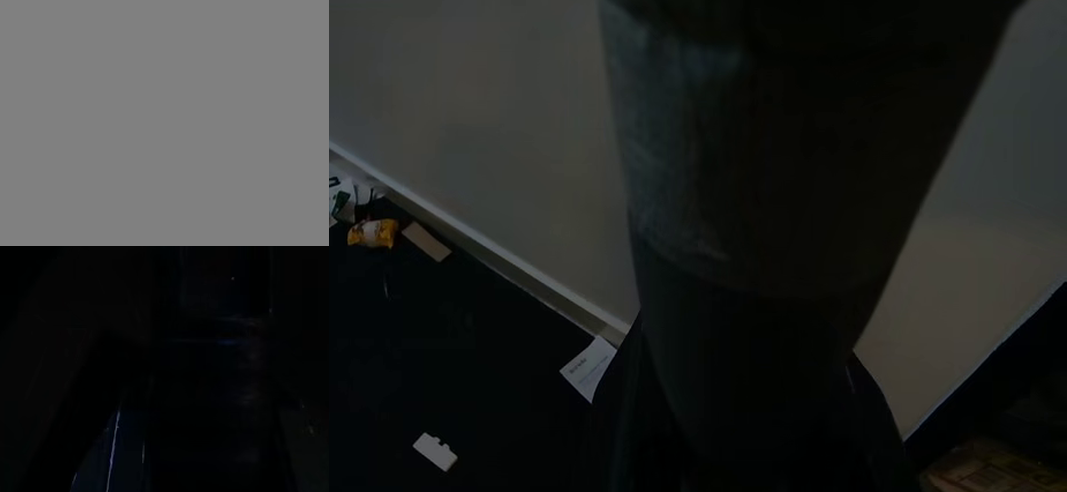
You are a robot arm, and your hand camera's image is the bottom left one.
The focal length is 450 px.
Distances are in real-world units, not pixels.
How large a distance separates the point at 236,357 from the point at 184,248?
0.070ft

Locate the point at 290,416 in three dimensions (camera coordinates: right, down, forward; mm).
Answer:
(23, 8, 83)

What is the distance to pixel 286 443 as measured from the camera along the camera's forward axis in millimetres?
80

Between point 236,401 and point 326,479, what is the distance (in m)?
0.019

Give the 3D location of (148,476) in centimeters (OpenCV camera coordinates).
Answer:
(-0.3, 1.8, 7.9)

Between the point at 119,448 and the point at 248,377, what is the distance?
2.6cm

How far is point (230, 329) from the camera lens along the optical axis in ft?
0.261

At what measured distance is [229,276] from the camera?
7.9 centimetres

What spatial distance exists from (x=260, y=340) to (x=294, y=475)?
0.075 ft

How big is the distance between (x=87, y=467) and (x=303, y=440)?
0.037 metres

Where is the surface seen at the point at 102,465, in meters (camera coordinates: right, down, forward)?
(-0.010, 0.015, 0.076)

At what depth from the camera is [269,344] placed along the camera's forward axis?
81 mm

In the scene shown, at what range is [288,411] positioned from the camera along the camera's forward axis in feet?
0.274

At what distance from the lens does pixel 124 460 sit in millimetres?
77

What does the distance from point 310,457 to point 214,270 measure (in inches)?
1.41

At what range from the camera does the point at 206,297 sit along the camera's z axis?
0.079 metres

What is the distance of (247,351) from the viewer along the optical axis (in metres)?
0.080

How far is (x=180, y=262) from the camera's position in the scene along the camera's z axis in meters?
0.077
